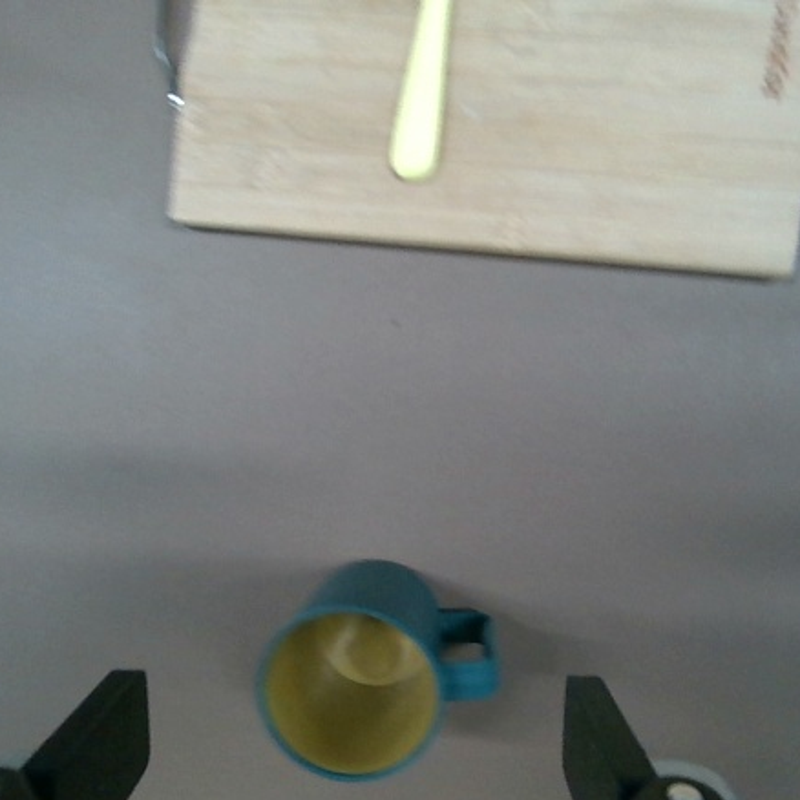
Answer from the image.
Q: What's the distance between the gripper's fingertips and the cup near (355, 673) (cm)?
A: 22.5
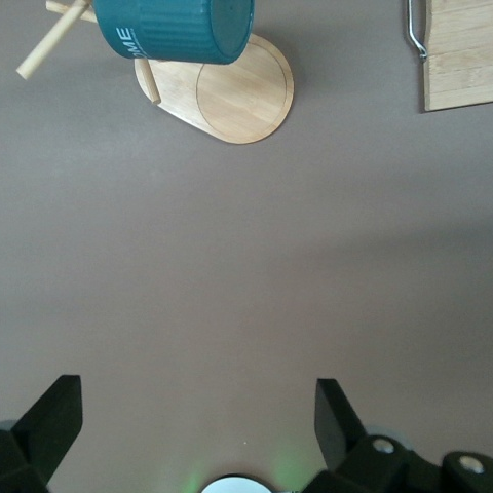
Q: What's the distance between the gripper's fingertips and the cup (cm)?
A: 24.9
